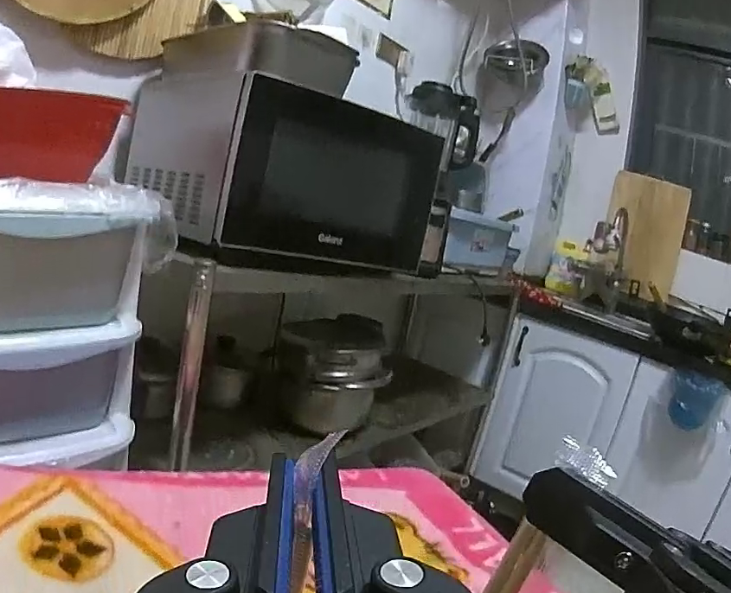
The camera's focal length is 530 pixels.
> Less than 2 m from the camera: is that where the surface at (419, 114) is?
yes
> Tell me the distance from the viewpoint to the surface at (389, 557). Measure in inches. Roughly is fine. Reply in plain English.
The z-distance from the camera to the surface at (389, 557) is 3 in.
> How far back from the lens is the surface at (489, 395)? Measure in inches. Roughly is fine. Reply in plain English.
The depth of the surface at (489, 395) is 65 in.
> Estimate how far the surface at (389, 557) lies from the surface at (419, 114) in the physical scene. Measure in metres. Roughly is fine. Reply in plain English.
From the surface at (419, 114) to the surface at (389, 557) it is 1.20 m.
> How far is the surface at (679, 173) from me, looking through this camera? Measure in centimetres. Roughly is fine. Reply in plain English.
The distance from the camera to the surface at (679, 173) is 195 cm.
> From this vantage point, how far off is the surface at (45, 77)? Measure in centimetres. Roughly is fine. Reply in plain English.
In camera coordinates, the surface at (45, 77) has a depth of 75 cm.
